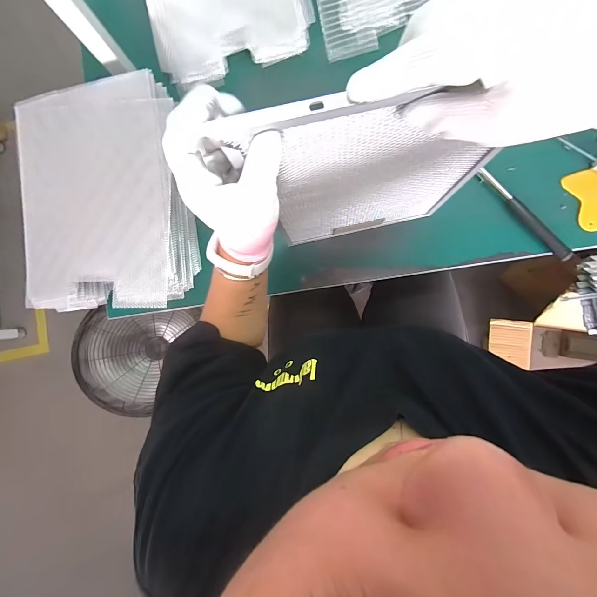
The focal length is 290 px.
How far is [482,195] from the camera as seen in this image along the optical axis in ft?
1.703

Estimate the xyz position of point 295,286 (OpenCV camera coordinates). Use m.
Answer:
(-0.004, -0.020, 0.520)

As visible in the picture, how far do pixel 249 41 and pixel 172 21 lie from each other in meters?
0.139

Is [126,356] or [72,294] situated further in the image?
[126,356]

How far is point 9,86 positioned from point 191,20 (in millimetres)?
1999

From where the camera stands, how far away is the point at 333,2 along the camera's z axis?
1.686 ft

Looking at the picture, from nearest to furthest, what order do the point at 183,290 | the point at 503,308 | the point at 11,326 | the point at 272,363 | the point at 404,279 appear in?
1. the point at 272,363
2. the point at 183,290
3. the point at 404,279
4. the point at 503,308
5. the point at 11,326

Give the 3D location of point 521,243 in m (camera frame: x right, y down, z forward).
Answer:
(0.386, -0.095, 0.506)

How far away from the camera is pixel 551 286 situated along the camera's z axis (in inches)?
38.61

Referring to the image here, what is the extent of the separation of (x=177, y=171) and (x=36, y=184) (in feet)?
1.440

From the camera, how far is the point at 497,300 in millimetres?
1179

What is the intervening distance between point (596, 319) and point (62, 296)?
103.3 centimetres

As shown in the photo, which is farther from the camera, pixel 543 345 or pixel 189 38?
pixel 543 345

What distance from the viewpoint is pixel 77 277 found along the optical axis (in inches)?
18.61

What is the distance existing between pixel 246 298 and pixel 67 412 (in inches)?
80.00

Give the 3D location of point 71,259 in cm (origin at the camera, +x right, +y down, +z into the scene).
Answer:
(-36.3, -6.2, 47.3)

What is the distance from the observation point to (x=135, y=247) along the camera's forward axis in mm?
454

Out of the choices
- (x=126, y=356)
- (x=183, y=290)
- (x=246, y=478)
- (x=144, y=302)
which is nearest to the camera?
(x=246, y=478)

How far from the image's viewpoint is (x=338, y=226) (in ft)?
1.580

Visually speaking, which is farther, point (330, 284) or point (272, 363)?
point (330, 284)

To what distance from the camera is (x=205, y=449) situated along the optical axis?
0.804 feet

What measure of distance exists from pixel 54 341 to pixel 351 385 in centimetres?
169.2

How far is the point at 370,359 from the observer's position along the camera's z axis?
1.013ft
